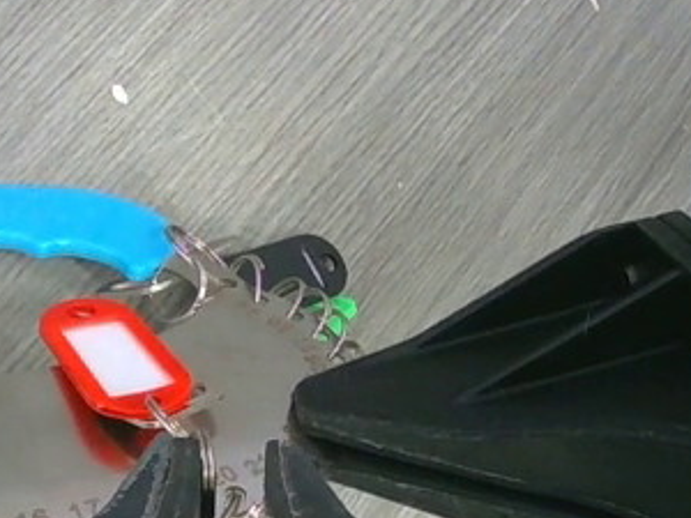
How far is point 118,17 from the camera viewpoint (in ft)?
0.833

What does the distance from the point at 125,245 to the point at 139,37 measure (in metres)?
0.064

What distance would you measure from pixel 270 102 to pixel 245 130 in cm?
1.2

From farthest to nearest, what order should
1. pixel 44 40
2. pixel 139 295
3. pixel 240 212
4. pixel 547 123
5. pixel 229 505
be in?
pixel 547 123 > pixel 240 212 > pixel 44 40 > pixel 139 295 > pixel 229 505

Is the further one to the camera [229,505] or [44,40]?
[44,40]

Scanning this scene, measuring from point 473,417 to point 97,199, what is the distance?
123 mm

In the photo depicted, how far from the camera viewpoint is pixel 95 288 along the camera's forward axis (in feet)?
0.810

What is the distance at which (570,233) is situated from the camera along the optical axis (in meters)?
0.339

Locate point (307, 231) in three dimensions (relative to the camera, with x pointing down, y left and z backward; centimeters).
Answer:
(-0.8, 1.2, -28.3)

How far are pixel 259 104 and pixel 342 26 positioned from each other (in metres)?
0.040

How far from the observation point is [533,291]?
0.193 metres

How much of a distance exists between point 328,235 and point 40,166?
9.1 centimetres

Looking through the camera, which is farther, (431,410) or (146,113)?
(146,113)

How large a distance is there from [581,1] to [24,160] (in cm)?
21.1

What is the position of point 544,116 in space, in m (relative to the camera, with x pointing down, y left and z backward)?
(-0.050, -0.069, -0.335)

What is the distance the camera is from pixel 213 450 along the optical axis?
17.3 centimetres

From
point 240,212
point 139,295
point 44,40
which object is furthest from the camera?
point 240,212

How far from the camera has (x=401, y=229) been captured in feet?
0.990

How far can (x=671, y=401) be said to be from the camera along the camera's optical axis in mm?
161

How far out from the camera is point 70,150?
24.5cm

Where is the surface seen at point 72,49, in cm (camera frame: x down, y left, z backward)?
(-5.7, 7.5, -24.6)

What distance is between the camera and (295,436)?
0.600ft

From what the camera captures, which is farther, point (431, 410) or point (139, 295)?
point (139, 295)
